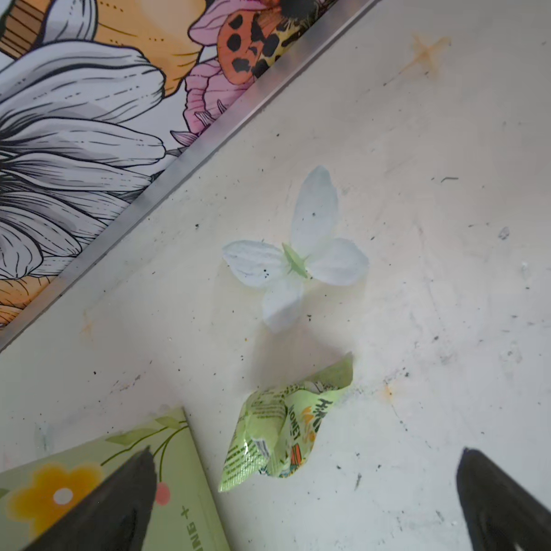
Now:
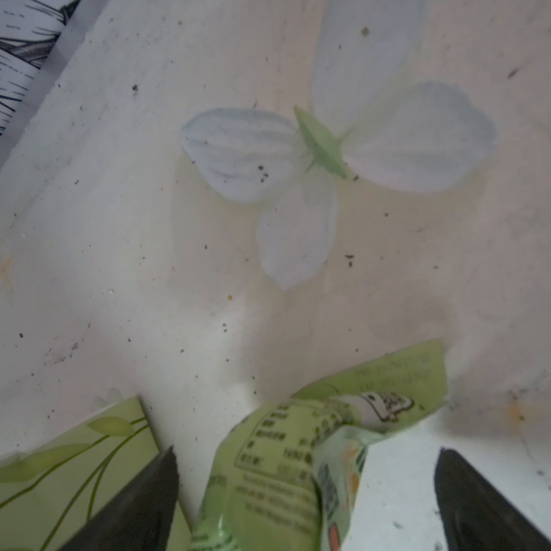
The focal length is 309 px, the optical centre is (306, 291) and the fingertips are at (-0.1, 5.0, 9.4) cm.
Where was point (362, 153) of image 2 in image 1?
[313, 266]
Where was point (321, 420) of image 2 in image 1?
[290, 386]
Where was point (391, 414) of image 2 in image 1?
[325, 390]
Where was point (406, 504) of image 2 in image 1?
[343, 454]
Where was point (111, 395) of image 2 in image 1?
[161, 409]
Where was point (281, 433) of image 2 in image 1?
[272, 392]
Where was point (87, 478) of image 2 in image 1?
[157, 448]
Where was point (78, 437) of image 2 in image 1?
[150, 425]
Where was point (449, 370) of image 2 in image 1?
[357, 371]
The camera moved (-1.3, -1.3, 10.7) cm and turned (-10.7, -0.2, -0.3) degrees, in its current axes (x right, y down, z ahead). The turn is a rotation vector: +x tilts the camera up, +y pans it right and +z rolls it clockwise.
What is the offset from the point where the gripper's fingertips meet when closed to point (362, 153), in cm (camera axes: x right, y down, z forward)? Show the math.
Same point in image 1: (313, 266)
Lens distortion: small, but non-square pixels can throw off triangulation
Estimated depth ≈ 10.5 cm
Right of the camera ≈ 1.9 cm
Down from the camera ≈ -4.4 cm
Offset = (right, down, depth) - fingertips = (1.9, -4.4, 10.5) - (-0.1, 5.0, 9.4) = (2.0, -9.4, 1.1) cm
Between the fingers? no
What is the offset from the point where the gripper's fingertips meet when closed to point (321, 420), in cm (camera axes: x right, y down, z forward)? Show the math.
Same point in image 1: (290, 386)
Lens distortion: small
Without the rotation = (290, 386) rotated by (10.7, 0.2, 0.3) degrees = (291, 326)
Parallax in y = 326 - 420 = -94 px
Pixels from centre = 326 - 291 = 35 px
Depth = (focal length × move down - pixels from centre × move ahead) / parallax = (309 × (-1.3) - 35 × 10.7) / (-94) = (-401.7 - 374.5) / (-94) = -776.2 / (-94) = 8.3 cm
Right of the camera ≈ 0.4 cm
Down from the camera ≈ 3.2 cm
Offset = (right, down, depth) - fingertips = (0.4, 3.2, 8.3) - (-0.1, 5.0, 9.4) = (0.5, -1.8, -1.1) cm
Between the fingers? no
